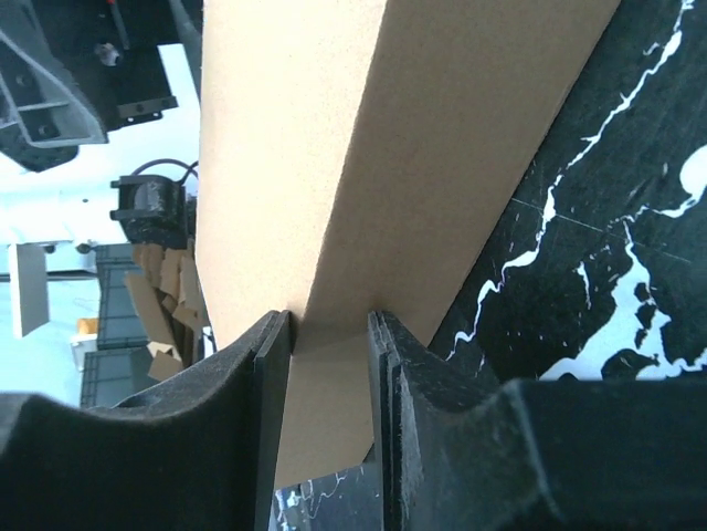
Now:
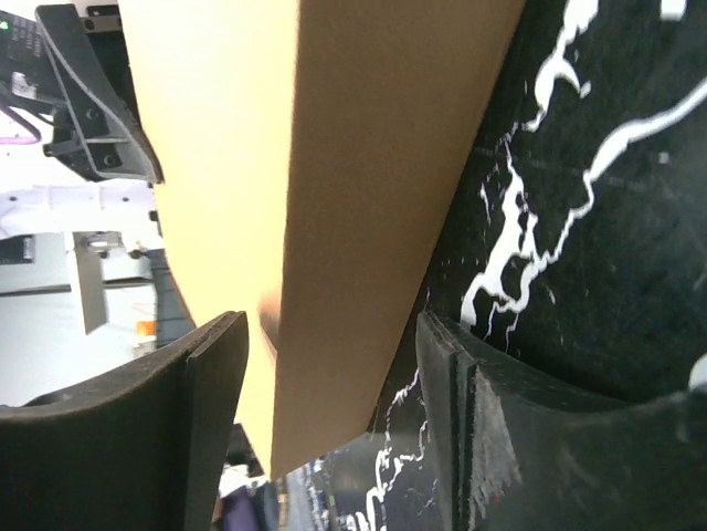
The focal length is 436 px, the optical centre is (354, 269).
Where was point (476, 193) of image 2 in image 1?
[571, 269]
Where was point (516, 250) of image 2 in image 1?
[631, 346]
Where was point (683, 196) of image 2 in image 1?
out of view
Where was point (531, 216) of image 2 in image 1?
[660, 313]
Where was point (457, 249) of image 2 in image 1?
[534, 323]
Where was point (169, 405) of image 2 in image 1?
on the gripper
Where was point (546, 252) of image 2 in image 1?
[680, 359]
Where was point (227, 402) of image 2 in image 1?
on the gripper
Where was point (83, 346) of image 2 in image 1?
[14, 342]
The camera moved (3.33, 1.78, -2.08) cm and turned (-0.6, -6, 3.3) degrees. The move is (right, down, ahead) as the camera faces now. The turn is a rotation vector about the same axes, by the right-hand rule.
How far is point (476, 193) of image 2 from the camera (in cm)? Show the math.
Same point in image 1: (571, 269)
Lens distortion: small
With the camera's turn undone = (571, 269) rotated by (0.6, 6, -3.3) degrees = (631, 250)
Shift in x = 631 - 476 = 155 px
Pixels from centre = 631 - 354 = 277 px
Depth = (focal length × move right - pixels from centre × move ahead) / shift = (436 × 3.33 - 277 × (-2.08)) / 155 = (1451.88 - (-576.16)) / 155 = 2028.04 / 155 = 13.1 cm
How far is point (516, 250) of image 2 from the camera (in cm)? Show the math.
Same point in image 1: (631, 346)
Lens distortion: small
With the camera's turn undone = (631, 346) rotated by (0.6, 6, -3.3) degrees = (704, 328)
Shift in x = 704 - 516 = 188 px
Pixels from centre = 704 - 354 = 350 px
Depth = (focal length × move right - pixels from centre × move ahead) / shift = (436 × 3.33 - 350 × (-2.08)) / 188 = (1451.88 - (-728)) / 188 = 2179.88 / 188 = 11.6 cm
